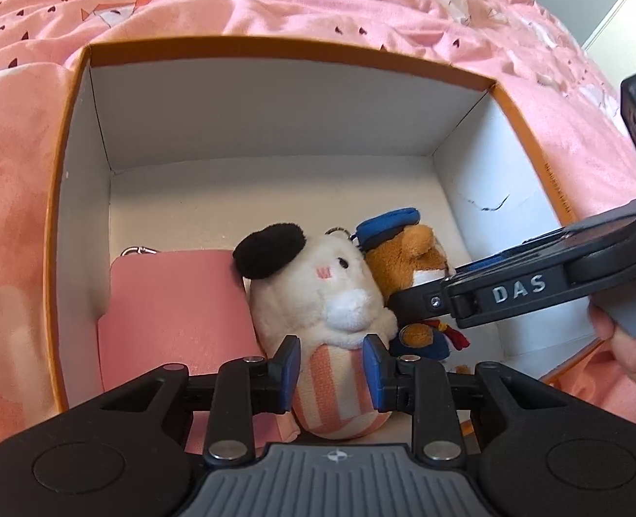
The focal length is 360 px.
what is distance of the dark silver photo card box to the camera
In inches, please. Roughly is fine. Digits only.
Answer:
not in this picture
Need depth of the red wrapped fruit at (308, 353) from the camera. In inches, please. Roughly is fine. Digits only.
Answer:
not in frame
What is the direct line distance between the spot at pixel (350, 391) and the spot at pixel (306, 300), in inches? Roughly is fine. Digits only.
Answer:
2
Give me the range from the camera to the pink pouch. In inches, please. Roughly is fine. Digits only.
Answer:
6
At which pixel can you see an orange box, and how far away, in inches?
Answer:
(286, 46), 7 inches
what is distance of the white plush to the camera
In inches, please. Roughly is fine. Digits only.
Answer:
7
